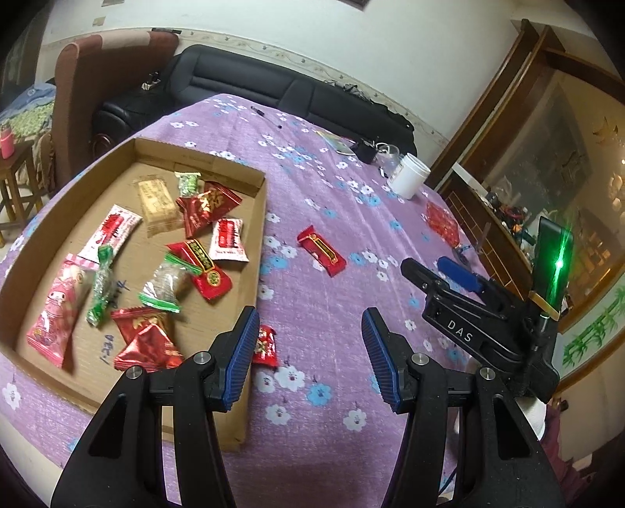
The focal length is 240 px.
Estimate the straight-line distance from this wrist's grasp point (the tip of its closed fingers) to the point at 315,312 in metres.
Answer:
0.114

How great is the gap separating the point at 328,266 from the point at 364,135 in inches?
58.88

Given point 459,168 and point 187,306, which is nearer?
point 187,306

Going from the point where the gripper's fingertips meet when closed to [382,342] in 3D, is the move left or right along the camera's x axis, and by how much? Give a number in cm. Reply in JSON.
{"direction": "right", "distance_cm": 2.9}

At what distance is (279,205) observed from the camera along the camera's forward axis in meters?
0.336

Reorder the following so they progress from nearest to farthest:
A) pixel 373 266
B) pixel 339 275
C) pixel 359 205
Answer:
pixel 339 275, pixel 373 266, pixel 359 205

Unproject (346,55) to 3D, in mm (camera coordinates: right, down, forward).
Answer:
(257, -1399, 1234)

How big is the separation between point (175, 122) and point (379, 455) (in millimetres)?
573

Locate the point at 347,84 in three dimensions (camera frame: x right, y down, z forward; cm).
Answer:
(27.2, -122.8, 139.2)

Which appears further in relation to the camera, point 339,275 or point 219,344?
point 339,275

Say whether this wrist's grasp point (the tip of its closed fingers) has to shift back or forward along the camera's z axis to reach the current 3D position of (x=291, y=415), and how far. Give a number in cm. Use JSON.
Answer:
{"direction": "forward", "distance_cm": 3.0}

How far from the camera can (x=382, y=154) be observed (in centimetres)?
67.2

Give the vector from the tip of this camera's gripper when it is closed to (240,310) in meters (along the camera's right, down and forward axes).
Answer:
(-0.058, 0.011, 0.062)

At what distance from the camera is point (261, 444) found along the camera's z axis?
0.133 metres

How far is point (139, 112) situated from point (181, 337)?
1.278 metres

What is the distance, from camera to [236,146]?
0.391 m

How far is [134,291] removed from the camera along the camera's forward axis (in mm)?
158

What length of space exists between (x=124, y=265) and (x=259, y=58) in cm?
175.0

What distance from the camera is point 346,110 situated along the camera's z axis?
1.371 m

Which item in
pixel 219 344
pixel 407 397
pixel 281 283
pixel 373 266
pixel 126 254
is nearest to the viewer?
pixel 407 397

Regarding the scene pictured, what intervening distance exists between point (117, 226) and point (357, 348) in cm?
26.8

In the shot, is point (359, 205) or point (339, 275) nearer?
point (339, 275)

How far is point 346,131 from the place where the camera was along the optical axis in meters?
1.443

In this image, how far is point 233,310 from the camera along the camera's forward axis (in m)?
0.198

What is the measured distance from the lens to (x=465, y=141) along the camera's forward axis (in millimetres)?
1382

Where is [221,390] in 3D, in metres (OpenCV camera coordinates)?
(-0.028, 0.043, 0.065)

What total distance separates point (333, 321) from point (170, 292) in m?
0.160
